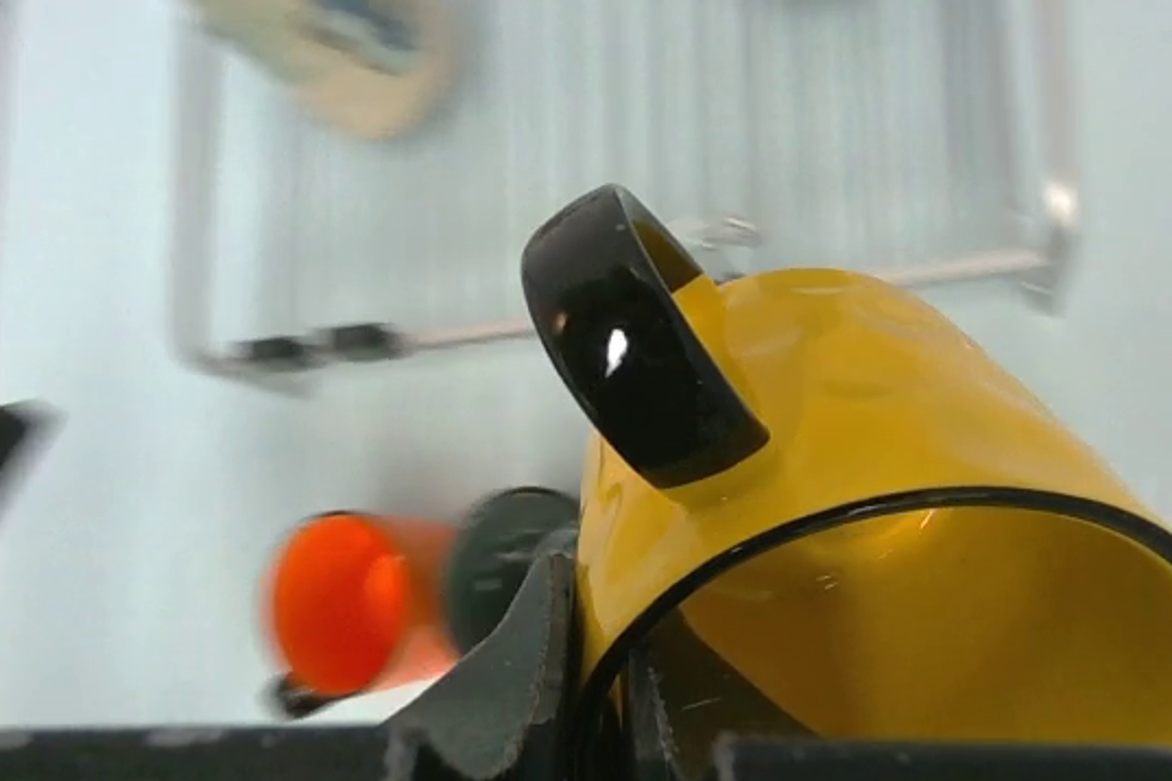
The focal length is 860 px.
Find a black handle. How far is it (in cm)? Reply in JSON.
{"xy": [605, 271], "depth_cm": 8.8}
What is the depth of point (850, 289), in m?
0.139
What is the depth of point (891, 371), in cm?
11.5
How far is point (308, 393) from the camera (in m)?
0.524
